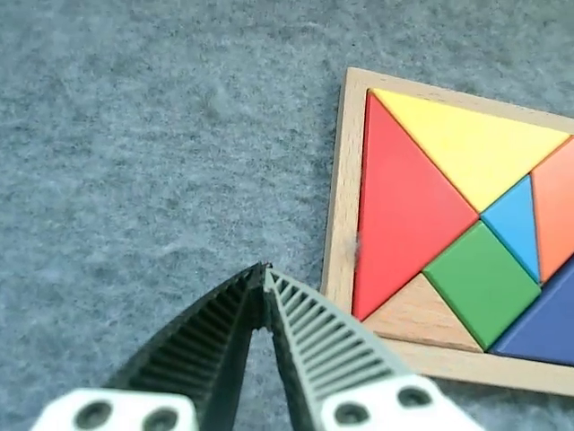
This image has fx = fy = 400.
What does the green square measure across? Give it in inches.
=> 1.4 inches
